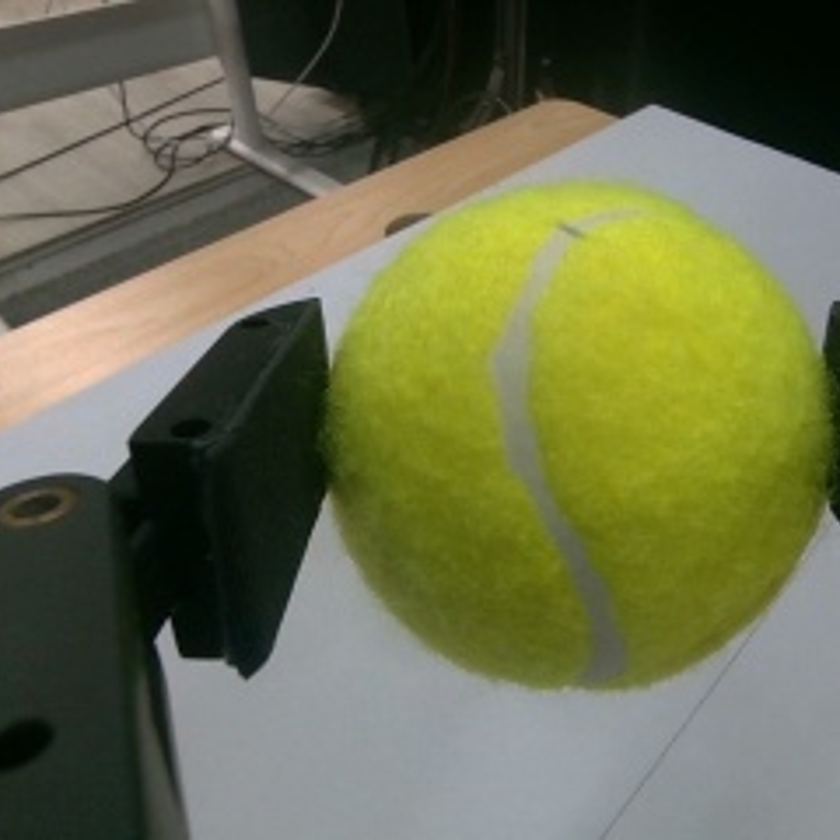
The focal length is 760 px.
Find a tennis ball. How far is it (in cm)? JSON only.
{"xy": [579, 435], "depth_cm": 8.5}
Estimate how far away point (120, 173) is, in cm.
186.9
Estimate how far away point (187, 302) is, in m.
0.443
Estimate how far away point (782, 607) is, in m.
0.287
